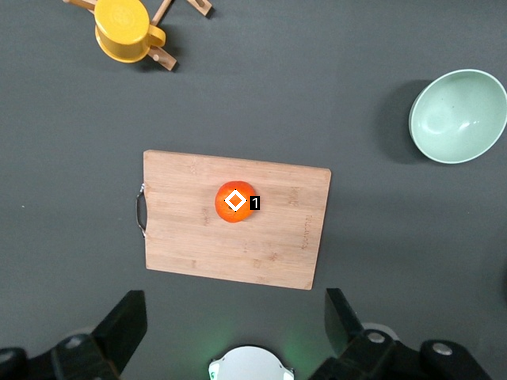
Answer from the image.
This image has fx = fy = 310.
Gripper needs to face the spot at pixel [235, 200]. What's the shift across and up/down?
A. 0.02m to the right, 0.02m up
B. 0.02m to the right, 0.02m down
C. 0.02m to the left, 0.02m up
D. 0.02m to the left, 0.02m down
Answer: C. 0.02m to the left, 0.02m up
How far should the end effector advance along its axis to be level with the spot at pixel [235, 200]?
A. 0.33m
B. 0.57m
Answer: A. 0.33m
